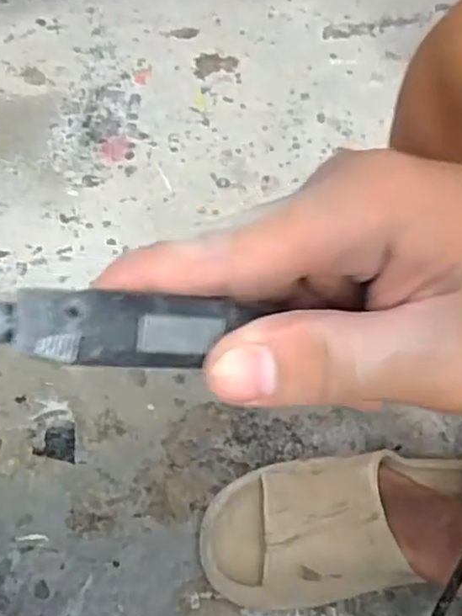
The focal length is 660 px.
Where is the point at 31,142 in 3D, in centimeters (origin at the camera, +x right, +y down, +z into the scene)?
(-28.4, -23.3, 93.6)

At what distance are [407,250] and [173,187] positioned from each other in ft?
2.50

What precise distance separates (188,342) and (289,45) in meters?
1.03

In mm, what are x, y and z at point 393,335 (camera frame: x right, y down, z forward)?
(40, 7, 165)

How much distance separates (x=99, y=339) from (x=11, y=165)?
82.6 centimetres

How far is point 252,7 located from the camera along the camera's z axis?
46.24 inches

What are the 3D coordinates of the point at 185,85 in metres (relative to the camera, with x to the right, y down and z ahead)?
(-0.072, -0.342, 1.035)

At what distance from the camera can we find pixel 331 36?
112.0cm

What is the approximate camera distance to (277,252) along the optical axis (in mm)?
166

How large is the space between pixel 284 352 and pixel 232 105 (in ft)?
2.93

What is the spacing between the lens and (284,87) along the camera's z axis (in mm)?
1028

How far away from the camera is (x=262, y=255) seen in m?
0.17

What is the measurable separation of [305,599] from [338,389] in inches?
18.70

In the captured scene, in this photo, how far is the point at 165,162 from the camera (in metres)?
0.92

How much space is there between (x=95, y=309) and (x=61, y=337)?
11mm

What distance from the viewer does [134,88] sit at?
1.02m

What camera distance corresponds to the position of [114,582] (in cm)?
58.6

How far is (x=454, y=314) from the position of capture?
16.5 centimetres
